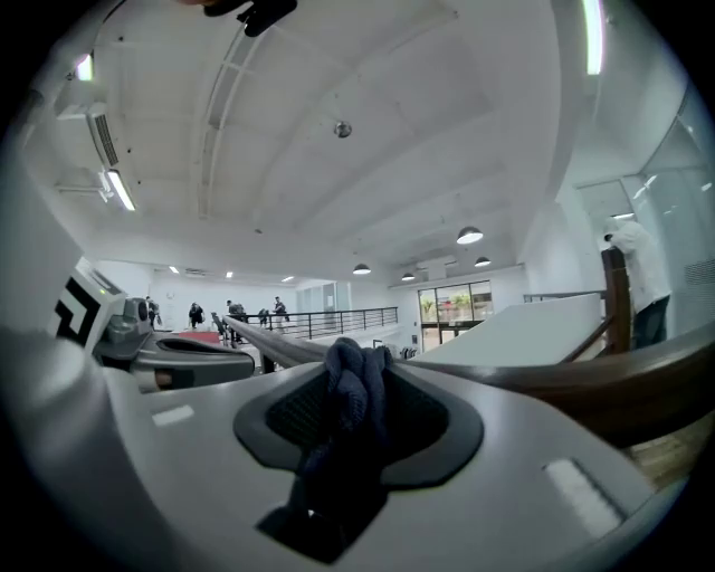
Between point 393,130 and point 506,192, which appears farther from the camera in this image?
point 506,192

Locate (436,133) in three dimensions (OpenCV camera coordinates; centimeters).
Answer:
(119.7, -235.7, 204.3)

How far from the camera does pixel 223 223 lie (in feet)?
11.498

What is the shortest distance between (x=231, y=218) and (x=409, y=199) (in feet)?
14.791

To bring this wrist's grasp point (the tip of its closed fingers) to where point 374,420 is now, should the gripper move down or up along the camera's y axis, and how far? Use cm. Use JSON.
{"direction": "down", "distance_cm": 3.6}

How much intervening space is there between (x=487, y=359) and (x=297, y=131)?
3648 millimetres

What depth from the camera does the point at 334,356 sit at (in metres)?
0.106

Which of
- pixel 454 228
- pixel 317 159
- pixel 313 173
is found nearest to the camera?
pixel 317 159

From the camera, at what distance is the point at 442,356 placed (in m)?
1.441

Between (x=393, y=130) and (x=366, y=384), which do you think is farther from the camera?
(x=393, y=130)

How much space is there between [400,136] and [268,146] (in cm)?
214.2

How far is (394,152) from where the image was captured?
248.5 centimetres

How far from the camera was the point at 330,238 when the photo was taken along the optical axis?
17.242 ft

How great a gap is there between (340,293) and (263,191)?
4327 millimetres

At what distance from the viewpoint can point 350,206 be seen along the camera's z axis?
12.656 feet

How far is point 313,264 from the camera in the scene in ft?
17.404

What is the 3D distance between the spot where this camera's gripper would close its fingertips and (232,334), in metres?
1.894

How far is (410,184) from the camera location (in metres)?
3.208

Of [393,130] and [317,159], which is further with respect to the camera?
[317,159]

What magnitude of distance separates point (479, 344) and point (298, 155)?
3614mm

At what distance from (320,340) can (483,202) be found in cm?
606.2

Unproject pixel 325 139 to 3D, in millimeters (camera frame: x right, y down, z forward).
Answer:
(-561, -2247, 2171)

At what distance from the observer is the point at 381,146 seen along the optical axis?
2.383m

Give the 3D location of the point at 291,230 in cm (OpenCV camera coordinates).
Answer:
(-206.8, -148.9, 465.1)

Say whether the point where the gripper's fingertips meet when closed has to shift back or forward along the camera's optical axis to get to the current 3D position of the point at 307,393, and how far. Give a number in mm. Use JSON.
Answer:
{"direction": "back", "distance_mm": 25}

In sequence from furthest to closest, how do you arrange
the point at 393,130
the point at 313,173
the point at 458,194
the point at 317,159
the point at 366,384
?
the point at 458,194 > the point at 313,173 > the point at 317,159 > the point at 393,130 > the point at 366,384

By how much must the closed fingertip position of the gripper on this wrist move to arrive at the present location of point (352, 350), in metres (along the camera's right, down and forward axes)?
(0.001, -0.007, 0.001)
